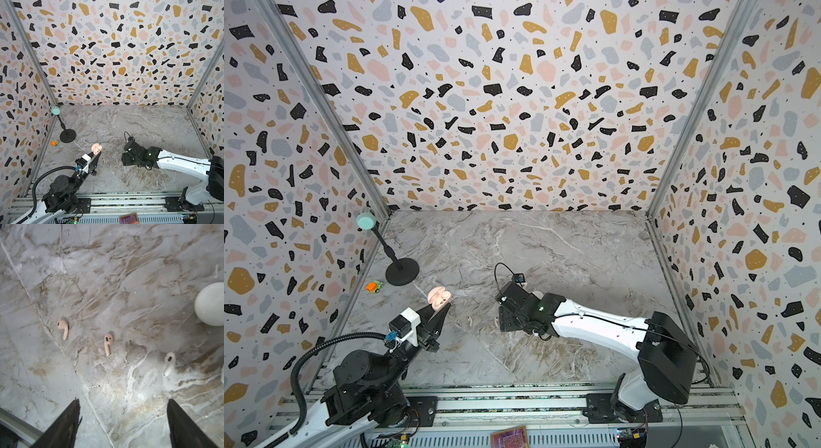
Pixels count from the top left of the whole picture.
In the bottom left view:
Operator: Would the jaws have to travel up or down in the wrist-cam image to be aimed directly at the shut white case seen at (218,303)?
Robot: Up, in its own frame.
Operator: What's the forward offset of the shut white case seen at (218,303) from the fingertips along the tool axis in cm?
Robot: Approximately 8.7 cm.
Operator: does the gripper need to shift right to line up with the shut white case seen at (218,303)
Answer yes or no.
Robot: Yes.
